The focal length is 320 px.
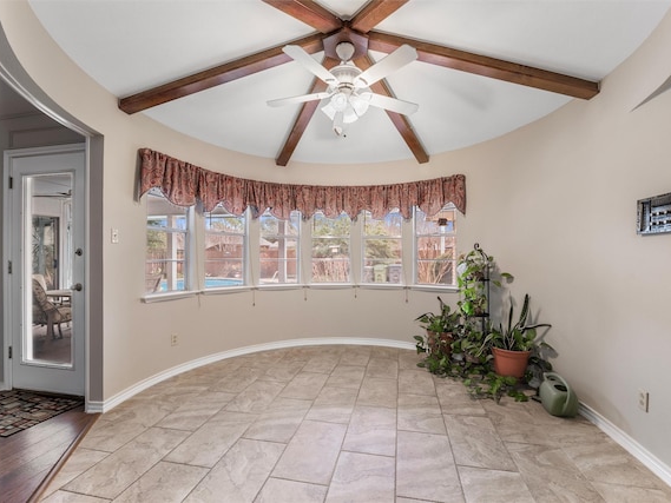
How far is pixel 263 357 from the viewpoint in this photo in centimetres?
391

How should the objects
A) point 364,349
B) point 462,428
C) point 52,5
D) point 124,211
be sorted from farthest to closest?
1. point 364,349
2. point 124,211
3. point 462,428
4. point 52,5

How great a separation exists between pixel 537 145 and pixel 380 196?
184 centimetres

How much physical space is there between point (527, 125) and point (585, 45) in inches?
43.6

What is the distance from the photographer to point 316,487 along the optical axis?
1.75 meters

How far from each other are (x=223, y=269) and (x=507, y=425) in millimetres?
3284

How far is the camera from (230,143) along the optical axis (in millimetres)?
3790

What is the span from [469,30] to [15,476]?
388cm

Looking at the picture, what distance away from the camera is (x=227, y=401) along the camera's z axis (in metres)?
2.77

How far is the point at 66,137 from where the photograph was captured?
112 inches

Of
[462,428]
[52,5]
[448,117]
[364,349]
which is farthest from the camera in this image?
[364,349]

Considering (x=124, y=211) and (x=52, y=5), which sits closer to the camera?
(x=52, y=5)

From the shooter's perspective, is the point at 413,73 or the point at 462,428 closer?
the point at 462,428

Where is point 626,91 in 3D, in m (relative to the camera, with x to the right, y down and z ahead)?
(1.94, -1.06, 2.12)

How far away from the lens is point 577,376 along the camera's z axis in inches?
102

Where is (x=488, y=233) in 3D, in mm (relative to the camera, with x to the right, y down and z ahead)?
(1756, -201, 3675)

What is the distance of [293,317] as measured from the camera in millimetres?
4405

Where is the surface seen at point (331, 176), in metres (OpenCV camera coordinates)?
(-0.04, -1.03, 4.45)

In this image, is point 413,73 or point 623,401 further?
point 413,73

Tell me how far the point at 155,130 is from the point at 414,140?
2.74 m

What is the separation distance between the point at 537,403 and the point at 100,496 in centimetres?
306

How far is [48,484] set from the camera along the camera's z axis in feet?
5.85

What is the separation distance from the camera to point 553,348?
9.35 ft
